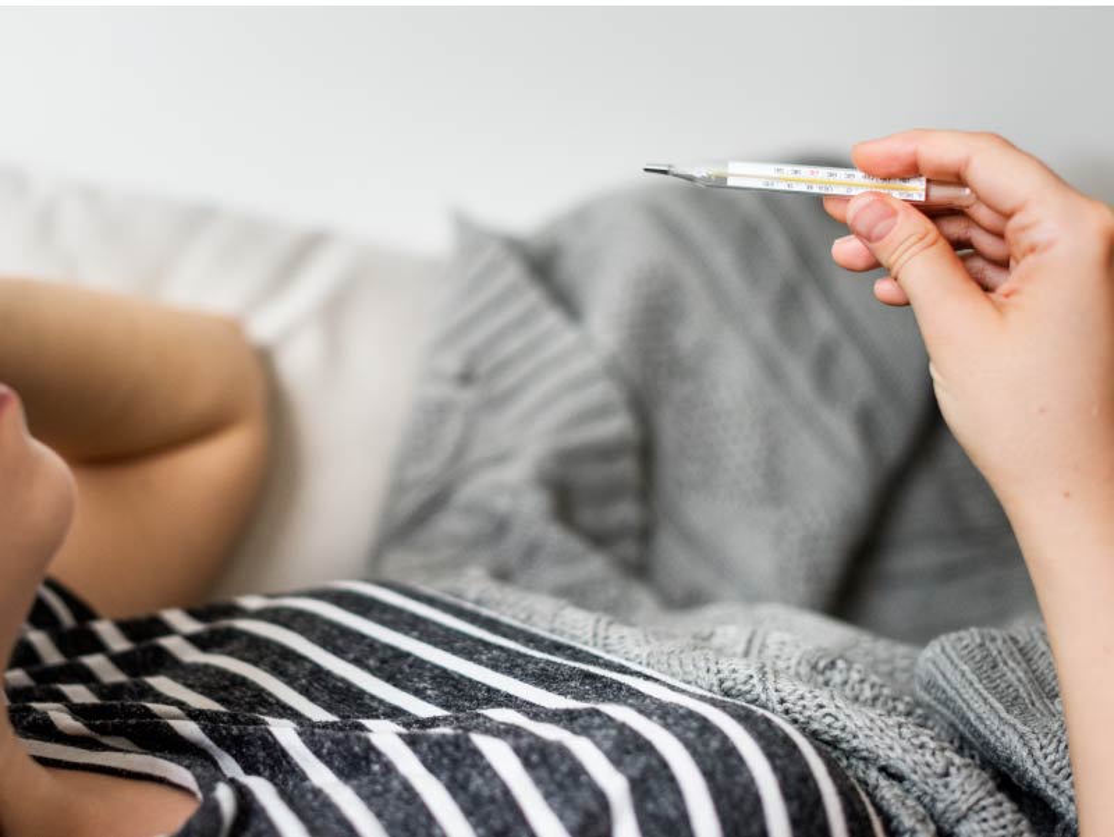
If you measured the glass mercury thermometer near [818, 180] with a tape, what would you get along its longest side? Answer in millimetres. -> 120 millimeters
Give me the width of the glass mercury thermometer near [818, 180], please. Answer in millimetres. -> 10 millimeters
